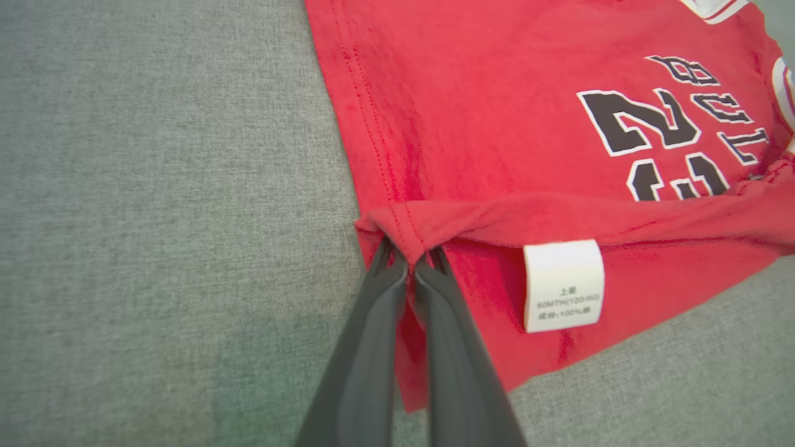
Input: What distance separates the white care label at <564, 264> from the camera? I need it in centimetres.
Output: 10 cm
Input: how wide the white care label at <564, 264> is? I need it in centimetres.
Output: 3 cm
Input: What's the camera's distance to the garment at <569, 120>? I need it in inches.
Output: 7 in
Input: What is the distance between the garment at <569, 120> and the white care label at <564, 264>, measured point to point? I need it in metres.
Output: 0.10 m
